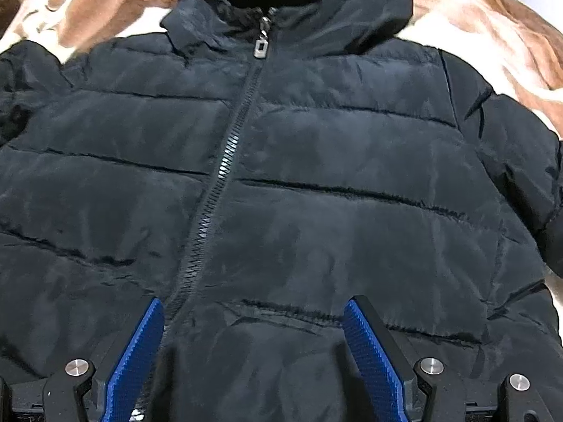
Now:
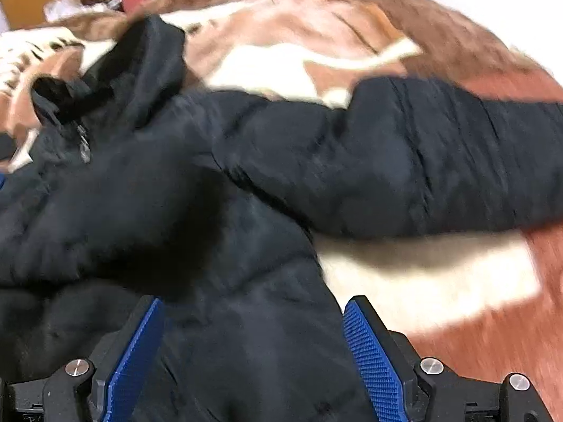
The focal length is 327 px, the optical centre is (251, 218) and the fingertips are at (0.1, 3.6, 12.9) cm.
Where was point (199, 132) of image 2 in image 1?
[442, 91]
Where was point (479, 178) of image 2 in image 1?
out of view
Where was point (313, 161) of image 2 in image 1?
out of view
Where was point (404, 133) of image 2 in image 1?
out of view
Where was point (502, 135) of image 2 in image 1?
out of view
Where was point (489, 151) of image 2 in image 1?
out of view
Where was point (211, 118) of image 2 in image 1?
[451, 82]
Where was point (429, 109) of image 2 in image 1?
out of view
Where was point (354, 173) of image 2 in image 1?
out of view
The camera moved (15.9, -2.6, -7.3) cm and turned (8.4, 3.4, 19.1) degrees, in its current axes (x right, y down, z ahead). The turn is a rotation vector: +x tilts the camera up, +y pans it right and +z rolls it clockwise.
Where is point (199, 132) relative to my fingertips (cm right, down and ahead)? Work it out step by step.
In image 1: (442, 91)
Lens distortion: too large to triangulate
Estimated depth ≈ 32.1 cm
Right of the camera ≈ -5.3 cm
Down from the camera ≈ -8.8 cm
Offset = (right, down, depth) − fingertips = (-5.3, -8.8, 32.1) − (0.1, 3.6, 12.9) = (-5.4, -12.4, 19.2) cm
Between the fingers? no
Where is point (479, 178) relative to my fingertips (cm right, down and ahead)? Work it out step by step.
In image 1: out of view, so can't triangulate
Estimated depth ≈ 20.4 cm
Right of the camera ≈ 17.5 cm
Down from the camera ≈ -3.1 cm
Offset = (right, down, depth) − fingertips = (17.5, -3.1, 20.4) − (0.1, 3.6, 12.9) = (17.4, -6.7, 7.5) cm
Between the fingers? no
